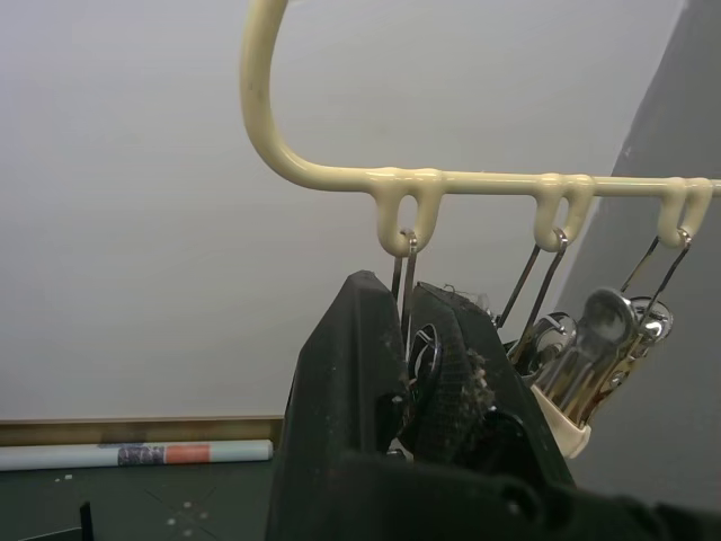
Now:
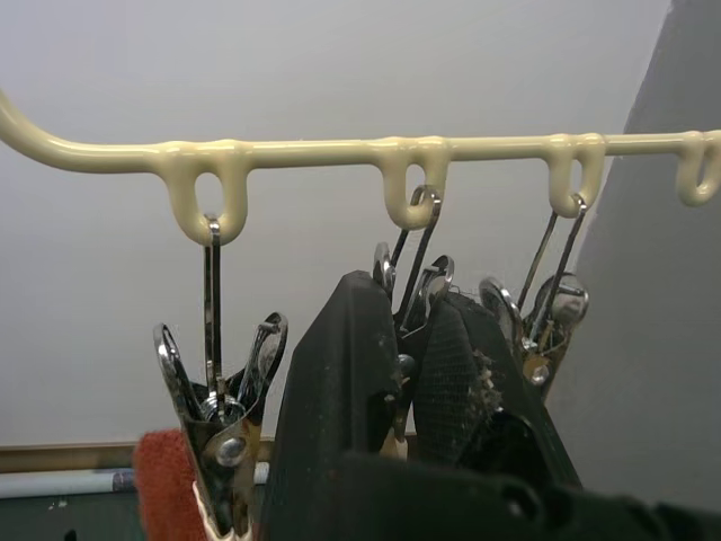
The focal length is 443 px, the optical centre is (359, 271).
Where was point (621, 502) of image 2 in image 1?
on the gripper
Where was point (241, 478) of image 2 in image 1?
hidden
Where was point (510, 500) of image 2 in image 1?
on the gripper
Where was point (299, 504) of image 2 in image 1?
on the gripper
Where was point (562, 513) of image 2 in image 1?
on the gripper
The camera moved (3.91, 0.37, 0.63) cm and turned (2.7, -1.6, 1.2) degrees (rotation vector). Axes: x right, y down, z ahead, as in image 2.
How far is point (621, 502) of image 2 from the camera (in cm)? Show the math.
In image 1: it moves with the camera, so can't triangulate
Depth ≈ 5.2 cm
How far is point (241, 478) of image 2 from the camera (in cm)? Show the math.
In image 1: hidden, so can't triangulate
Depth ≈ 11.3 cm
